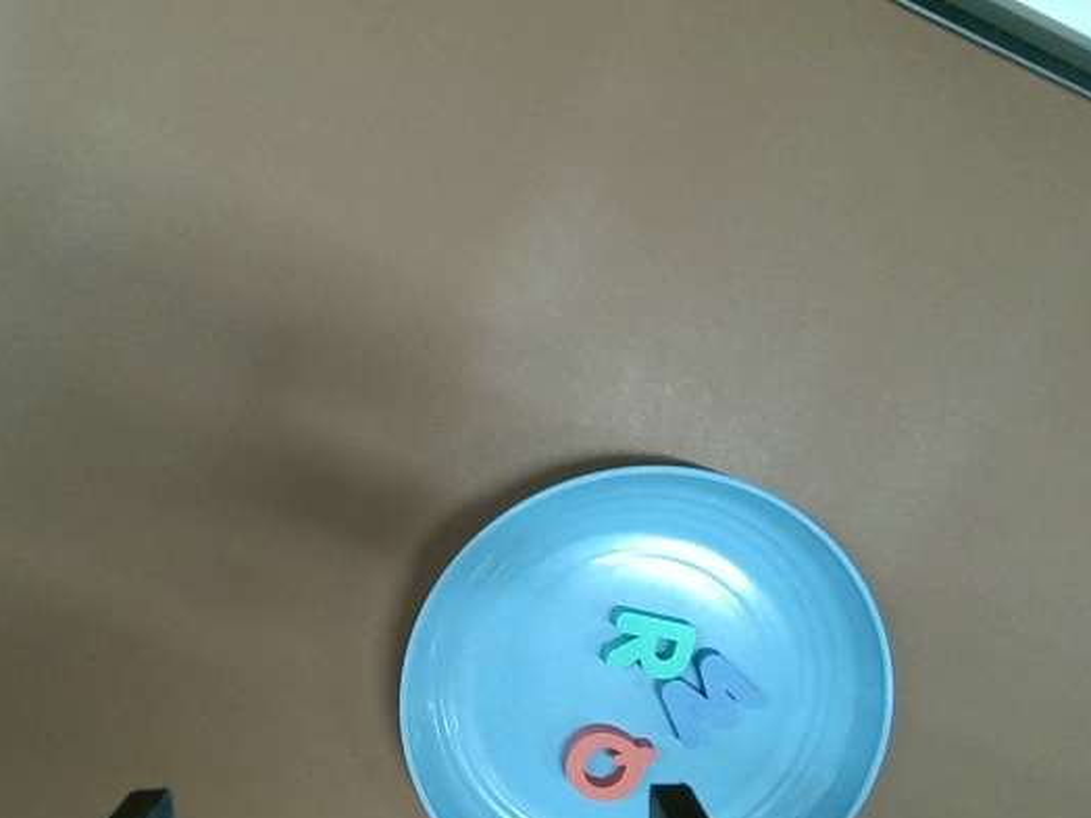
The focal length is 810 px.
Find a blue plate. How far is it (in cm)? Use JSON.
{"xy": [515, 604], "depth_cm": 33.2}
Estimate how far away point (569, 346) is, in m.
0.322
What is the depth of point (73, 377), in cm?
32.7
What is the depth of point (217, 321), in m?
0.323
